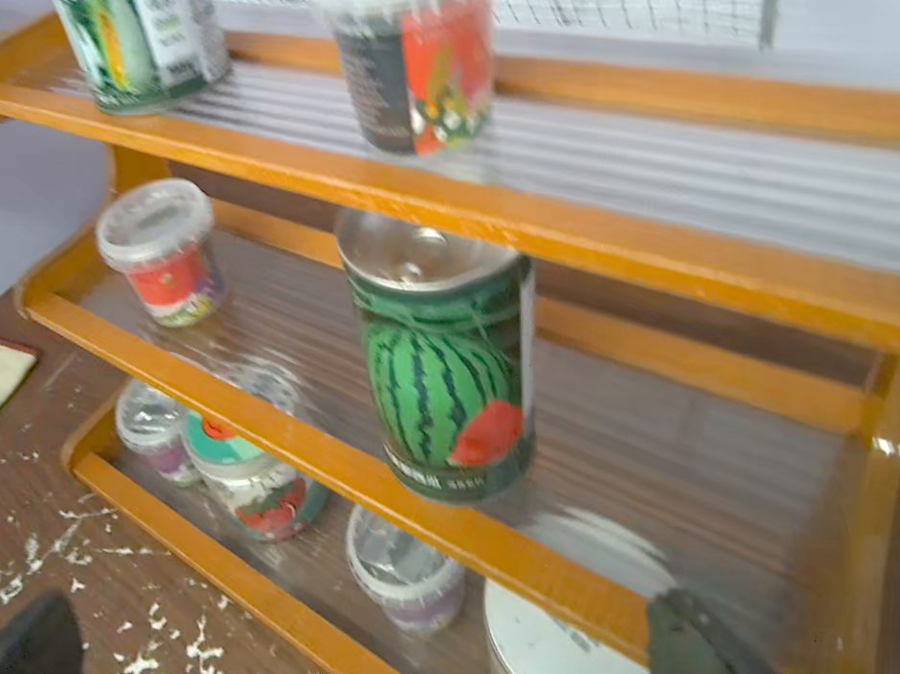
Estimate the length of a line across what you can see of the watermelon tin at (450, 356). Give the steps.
Physical size ~ 6.4 cm
Opposite edges: (366, 357), (531, 356)
Size in the image = sqrt((531 - 366)**2 + (357 - 356)**2) = 165 px
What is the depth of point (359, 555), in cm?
36.1
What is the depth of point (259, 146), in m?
0.27
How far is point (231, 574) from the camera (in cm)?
43.1
